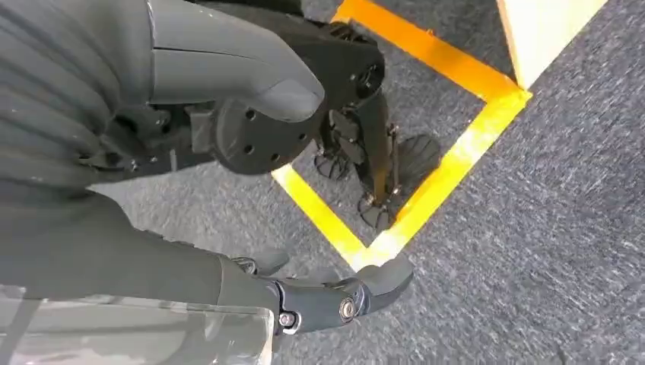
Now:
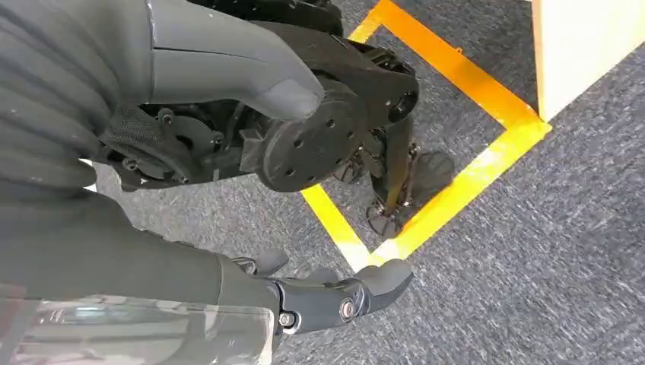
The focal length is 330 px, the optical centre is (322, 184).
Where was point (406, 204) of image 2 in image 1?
[395, 191]
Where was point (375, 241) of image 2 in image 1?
[370, 235]
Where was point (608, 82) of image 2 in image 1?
[581, 41]
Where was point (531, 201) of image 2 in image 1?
[522, 172]
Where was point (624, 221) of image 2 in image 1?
[619, 178]
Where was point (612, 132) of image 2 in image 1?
[593, 90]
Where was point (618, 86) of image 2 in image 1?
[593, 43]
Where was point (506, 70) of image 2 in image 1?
[479, 44]
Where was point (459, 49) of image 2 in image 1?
[430, 31]
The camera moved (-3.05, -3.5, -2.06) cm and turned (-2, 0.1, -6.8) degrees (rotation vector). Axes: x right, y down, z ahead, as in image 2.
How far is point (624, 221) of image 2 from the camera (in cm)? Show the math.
In image 1: (619, 178)
Lens distortion: small
With the camera's turn undone = (619, 178) rotated by (2, -0.1, 6.8) degrees = (617, 202)
Parallax in y = 202 − 221 = -19 px
Pixels from centre = 202 − 184 = 18 px
Depth = (focal length × move down − pixels from centre × move ahead) / parallax = (330 × (-3.5) − 18 × (-2.06)) / (-19) = (-1155 − (-37.08)) / (-19) = -1117.92 / (-19) = 58.8 cm
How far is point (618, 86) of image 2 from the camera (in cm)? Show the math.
In image 1: (593, 43)
Lens distortion: small
With the camera's turn undone = (593, 43) rotated by (2, -0.1, 6.8) degrees = (611, 63)
Parallax in y = 63 − 86 = -23 px
Pixels from centre = 63 − 184 = -121 px
Depth = (focal length × move down − pixels from centre × move ahead) / parallax = (330 × (-3.5) − (-121) × (-2.06)) / (-23) = (-1155 − 249.26) / (-23) = -1404.26 / (-23) = 61.1 cm
